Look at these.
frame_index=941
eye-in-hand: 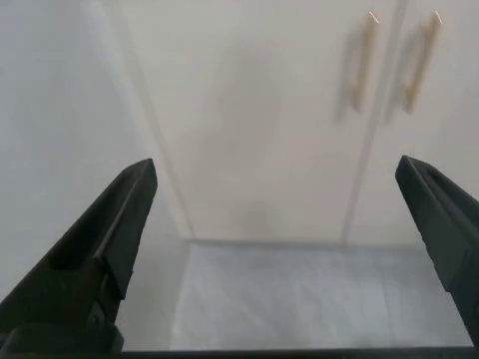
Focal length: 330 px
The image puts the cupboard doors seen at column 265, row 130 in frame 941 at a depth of 60.4 cm.
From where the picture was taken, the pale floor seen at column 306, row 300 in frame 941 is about 88.2 cm away.
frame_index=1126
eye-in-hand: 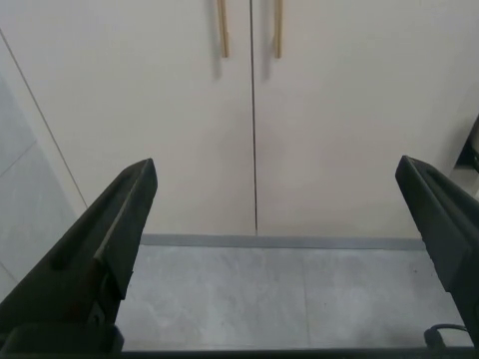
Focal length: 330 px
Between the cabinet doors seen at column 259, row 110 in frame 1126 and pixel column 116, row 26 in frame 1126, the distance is 26.7 cm.
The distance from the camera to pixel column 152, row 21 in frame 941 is 48.4 cm.
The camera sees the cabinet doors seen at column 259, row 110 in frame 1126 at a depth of 59.1 cm.
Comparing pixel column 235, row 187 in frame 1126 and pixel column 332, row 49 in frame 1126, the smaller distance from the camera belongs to pixel column 332, row 49 in frame 1126.
